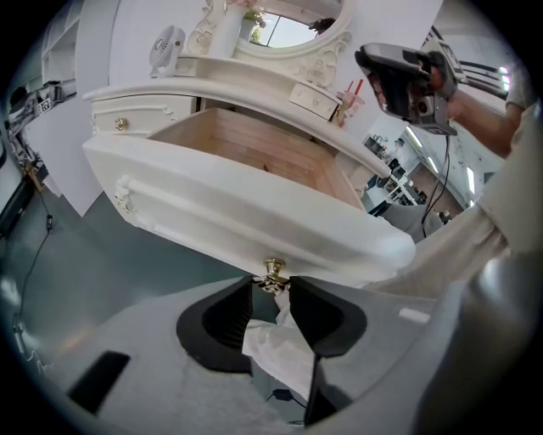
When you look at this picture and think about how far things are from the camera, which would you say is nearer, point (321, 136) or point (325, 113)?

Point (321, 136)

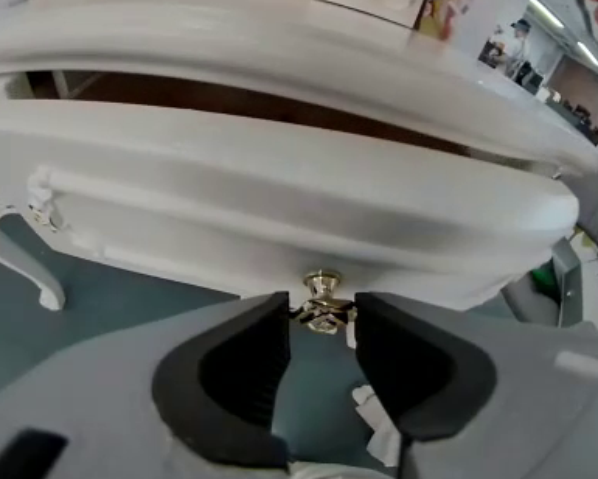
When you look at this picture and think about how far things are from the camera, which would you say is nearer, point (162, 11) or point (393, 122)?

Point (162, 11)

